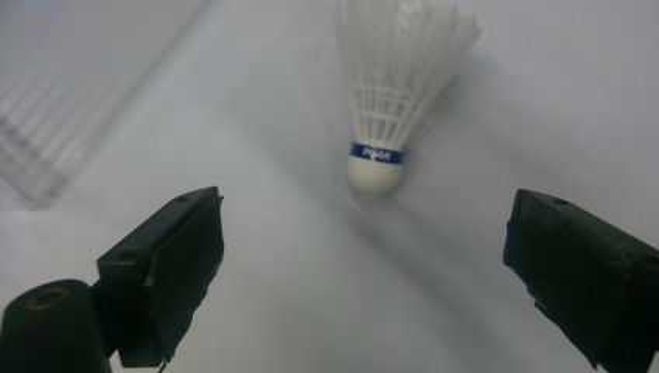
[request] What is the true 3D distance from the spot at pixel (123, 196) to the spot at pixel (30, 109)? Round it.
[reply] Around 8 cm
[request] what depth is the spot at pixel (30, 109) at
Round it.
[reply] Around 20 cm
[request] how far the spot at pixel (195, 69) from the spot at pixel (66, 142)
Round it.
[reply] Around 9 cm
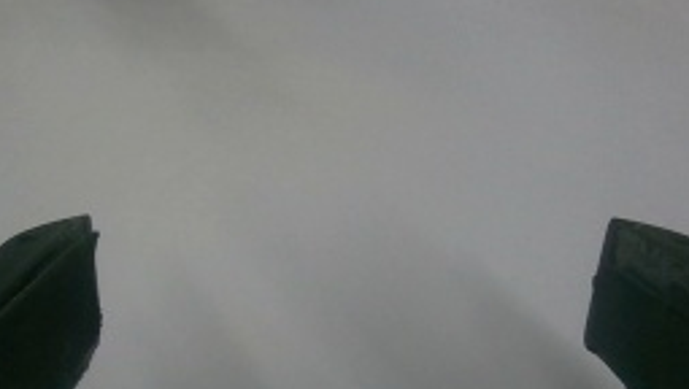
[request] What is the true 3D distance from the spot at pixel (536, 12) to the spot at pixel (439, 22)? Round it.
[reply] Around 5 cm
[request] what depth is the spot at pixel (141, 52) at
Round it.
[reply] Around 25 cm
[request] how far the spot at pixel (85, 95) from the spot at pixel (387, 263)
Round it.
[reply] Around 14 cm
